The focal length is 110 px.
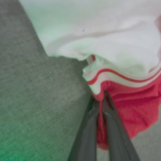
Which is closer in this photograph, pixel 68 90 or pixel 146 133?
pixel 68 90

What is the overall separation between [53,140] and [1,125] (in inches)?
1.54

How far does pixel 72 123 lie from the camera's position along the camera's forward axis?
10.1 cm

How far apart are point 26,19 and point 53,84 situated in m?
0.055

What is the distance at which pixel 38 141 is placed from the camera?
0.094 meters

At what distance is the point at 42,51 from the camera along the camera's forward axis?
9.4cm

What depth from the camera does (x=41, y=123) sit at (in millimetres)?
94

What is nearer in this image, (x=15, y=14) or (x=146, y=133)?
(x=15, y=14)

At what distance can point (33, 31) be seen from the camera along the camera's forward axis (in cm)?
9.2

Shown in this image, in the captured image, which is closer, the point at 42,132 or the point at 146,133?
the point at 42,132

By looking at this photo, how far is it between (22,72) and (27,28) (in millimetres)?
34

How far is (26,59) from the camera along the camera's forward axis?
3.59 inches

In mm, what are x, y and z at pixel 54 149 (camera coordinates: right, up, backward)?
(-21, -57, -97)

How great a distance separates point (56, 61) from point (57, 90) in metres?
0.024

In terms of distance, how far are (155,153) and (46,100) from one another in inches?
7.30

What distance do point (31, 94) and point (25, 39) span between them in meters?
0.043

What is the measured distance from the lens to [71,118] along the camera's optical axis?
0.101 meters

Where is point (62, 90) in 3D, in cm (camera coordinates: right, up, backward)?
(-1.5, -0.8, -9.8)

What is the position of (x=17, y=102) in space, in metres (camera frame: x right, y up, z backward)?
(-0.045, -0.016, -0.090)

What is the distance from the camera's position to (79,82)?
0.334ft

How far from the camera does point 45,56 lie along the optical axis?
94 mm
